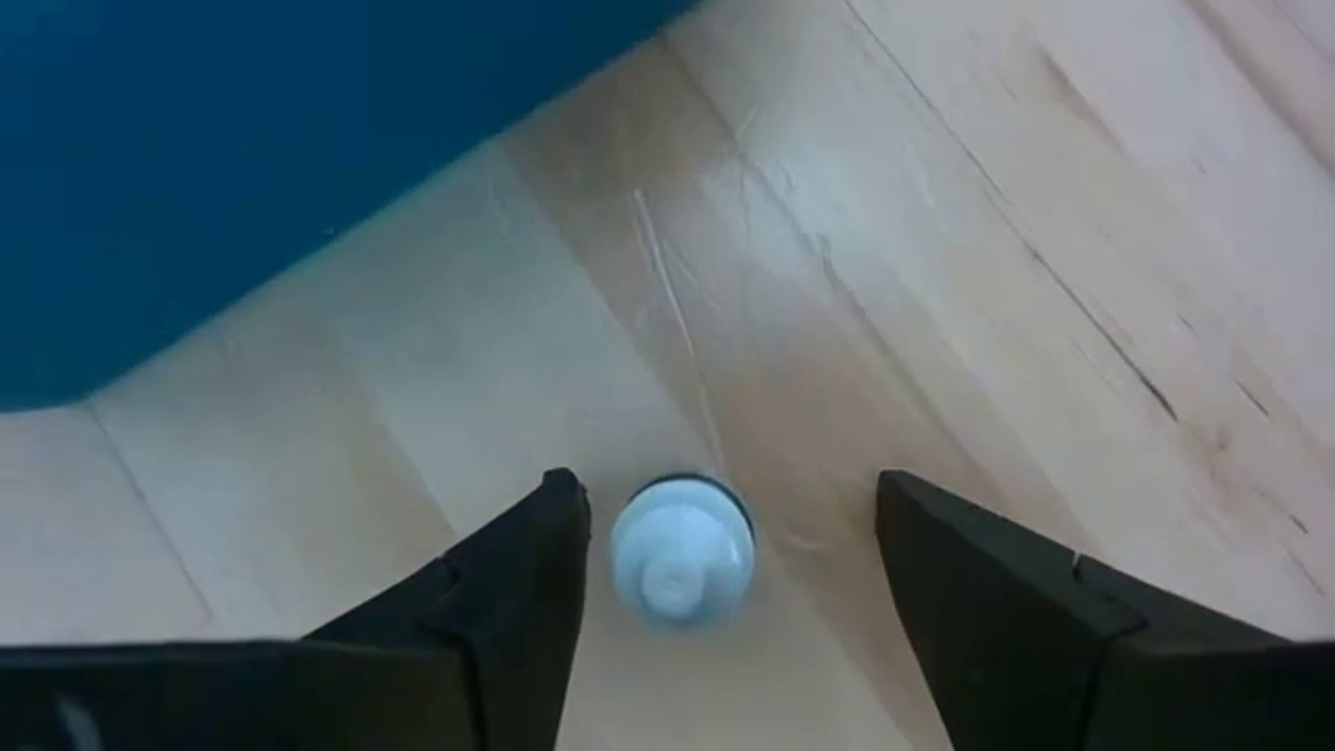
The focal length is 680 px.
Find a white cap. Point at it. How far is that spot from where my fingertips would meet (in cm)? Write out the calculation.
Where the fingertips would meet: at (735, 494), depth: about 10.9 cm
White cap: at (683, 543), depth: about 7.9 cm
Ahead = object depth - fingertip depth = 7.9 - 10.9 = -3.0 cm
Right of the fingertips: about -0.9 cm
Down from the fingertips: about 0.1 cm
Distance = sqrt(ahead^2 + right^2 + down^2) = sqrt((-3.0)^2 + (-0.9)^2 + 0.1^2) = 3.1 cm
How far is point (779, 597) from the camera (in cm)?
11.7
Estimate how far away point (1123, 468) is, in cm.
11.4
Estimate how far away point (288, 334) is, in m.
0.124
